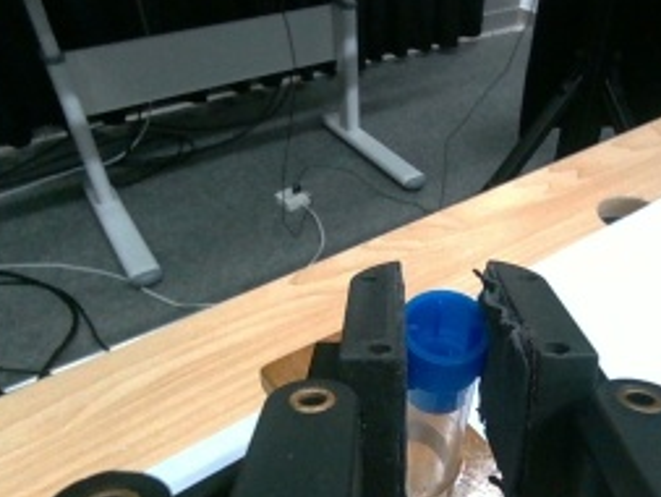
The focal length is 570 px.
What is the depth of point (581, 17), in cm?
130.9
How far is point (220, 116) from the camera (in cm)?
193.0
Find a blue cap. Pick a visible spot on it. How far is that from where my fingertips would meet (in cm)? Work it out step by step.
Where the fingertips would meet: pixel (437, 331), depth ≈ 11.4 cm
Blue cap: pixel (445, 320), depth ≈ 9.4 cm
Ahead = object depth − fingertip depth = 9.4 − 11.4 = -2.0 cm
Right of the fingertips ≈ 0.0 cm
Down from the fingertips ≈ -0.3 cm
Distance = √(ahead² + right² + down²) = √((-2.0)² + 0.0² + (-0.3)²) = 2.0 cm
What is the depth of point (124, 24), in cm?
165.0
